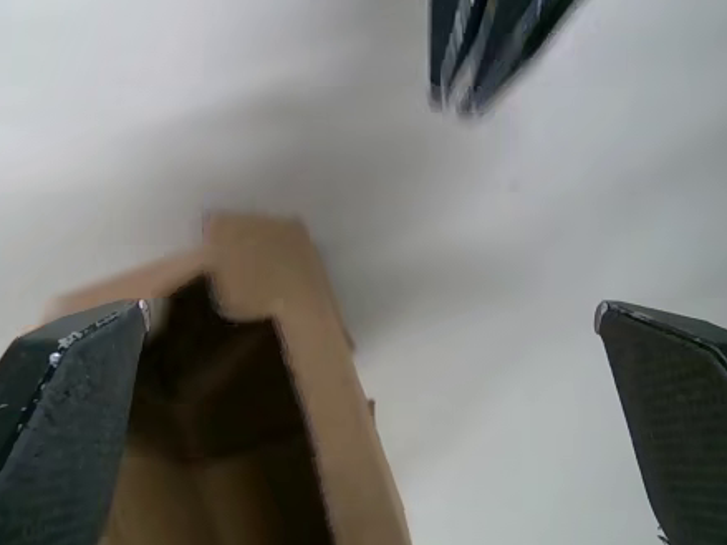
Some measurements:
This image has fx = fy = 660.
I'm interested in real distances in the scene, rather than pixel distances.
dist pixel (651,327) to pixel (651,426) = 13 millimetres
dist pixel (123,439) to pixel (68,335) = 21 millimetres
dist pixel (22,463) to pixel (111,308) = 34 millimetres
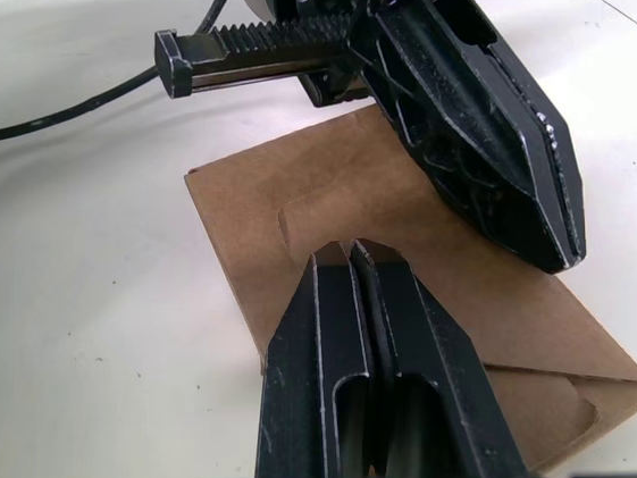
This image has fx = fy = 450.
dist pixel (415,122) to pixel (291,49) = 38 millimetres
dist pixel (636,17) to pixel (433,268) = 242 millimetres
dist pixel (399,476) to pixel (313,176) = 79 millimetres
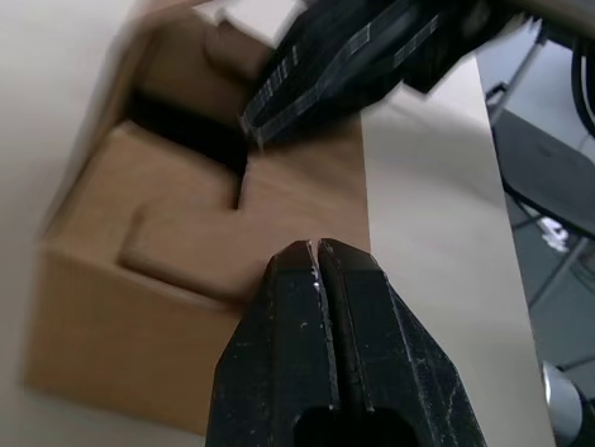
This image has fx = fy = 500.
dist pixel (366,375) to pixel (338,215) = 63 millimetres
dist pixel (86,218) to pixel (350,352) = 54 millimetres
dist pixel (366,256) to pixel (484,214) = 256 millimetres
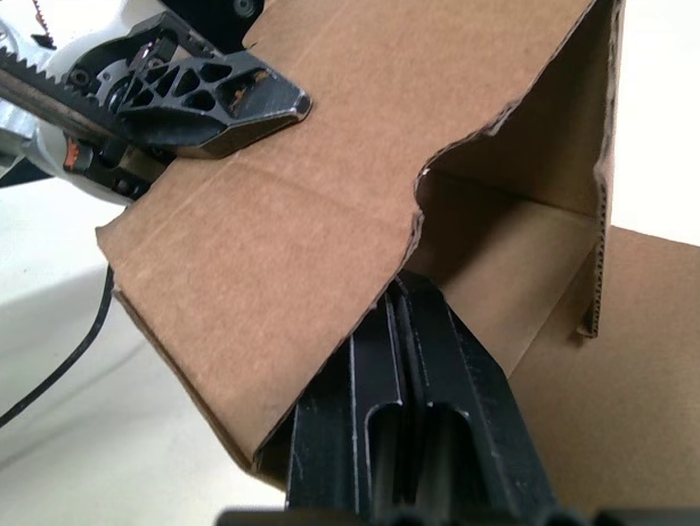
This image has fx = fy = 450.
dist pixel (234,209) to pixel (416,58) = 48 millimetres
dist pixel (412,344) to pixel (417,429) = 12 millimetres
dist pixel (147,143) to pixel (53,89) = 26 millimetres
